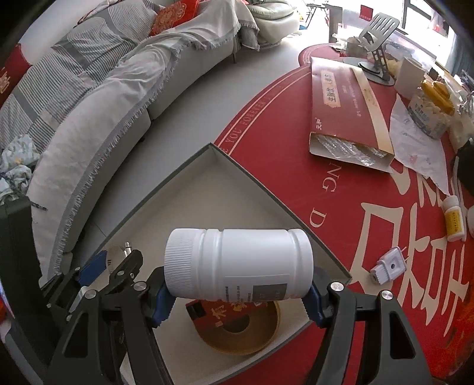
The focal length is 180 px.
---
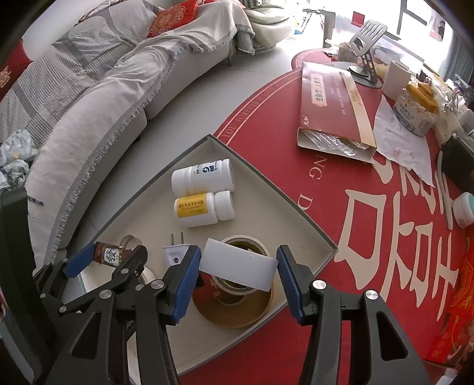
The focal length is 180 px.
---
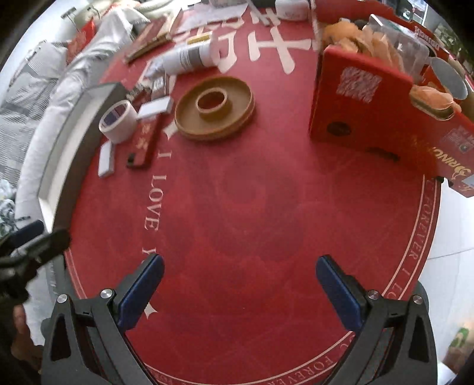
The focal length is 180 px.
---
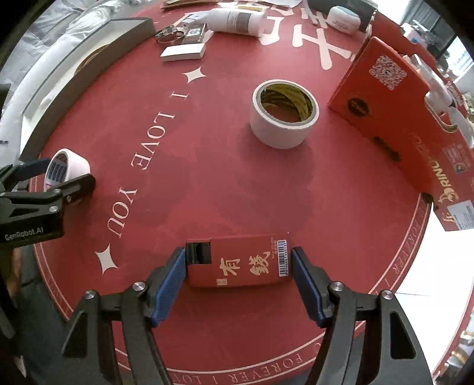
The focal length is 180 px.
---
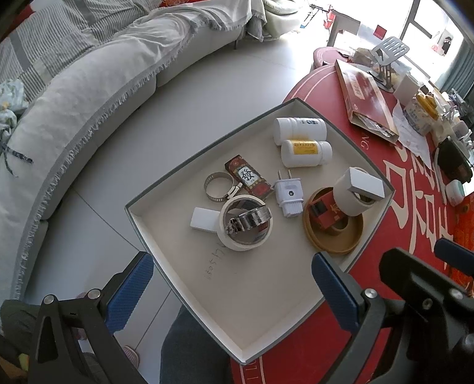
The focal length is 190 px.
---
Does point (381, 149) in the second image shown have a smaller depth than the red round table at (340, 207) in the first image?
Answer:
no
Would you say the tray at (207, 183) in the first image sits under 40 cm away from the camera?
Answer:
yes
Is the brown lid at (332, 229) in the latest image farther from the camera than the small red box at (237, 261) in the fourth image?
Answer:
yes
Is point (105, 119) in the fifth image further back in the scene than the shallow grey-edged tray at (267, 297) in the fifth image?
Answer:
yes
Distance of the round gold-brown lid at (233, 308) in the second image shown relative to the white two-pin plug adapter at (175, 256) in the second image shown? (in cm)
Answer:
approx. 8.1 cm
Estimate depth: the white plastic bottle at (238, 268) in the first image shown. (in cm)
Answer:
approx. 8.0 cm
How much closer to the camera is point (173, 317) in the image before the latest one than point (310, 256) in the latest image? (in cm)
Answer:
6.8 cm
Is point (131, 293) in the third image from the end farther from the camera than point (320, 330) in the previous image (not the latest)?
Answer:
no
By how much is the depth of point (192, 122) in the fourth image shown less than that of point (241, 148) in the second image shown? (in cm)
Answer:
10.0 cm
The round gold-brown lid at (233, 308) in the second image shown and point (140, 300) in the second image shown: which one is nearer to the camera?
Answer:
point (140, 300) in the second image shown
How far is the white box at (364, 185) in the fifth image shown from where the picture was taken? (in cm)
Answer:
approx. 15.6 cm
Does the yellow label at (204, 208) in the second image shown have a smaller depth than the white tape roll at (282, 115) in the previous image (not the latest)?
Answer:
no
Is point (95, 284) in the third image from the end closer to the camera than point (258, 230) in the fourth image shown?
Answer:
no
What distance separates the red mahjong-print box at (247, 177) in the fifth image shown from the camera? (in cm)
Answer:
approx. 21.8 cm
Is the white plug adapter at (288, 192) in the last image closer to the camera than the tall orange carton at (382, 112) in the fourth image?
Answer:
no
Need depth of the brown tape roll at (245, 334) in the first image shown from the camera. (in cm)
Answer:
approx. 13.8 cm
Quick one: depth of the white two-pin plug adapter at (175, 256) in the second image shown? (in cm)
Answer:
approx. 17.9 cm
